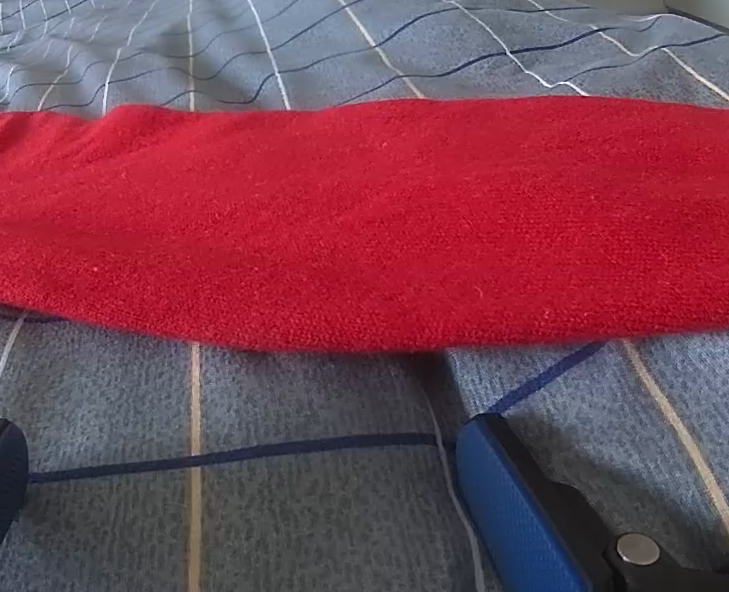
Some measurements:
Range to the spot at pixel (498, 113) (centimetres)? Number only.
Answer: 18.0
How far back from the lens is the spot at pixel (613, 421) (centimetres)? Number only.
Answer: 10.4
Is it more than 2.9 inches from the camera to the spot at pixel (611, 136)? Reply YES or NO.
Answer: YES.
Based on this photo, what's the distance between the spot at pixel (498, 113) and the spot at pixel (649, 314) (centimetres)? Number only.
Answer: 8.9
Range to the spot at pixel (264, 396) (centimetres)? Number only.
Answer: 11.7
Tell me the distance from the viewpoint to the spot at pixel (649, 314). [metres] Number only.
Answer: 0.116
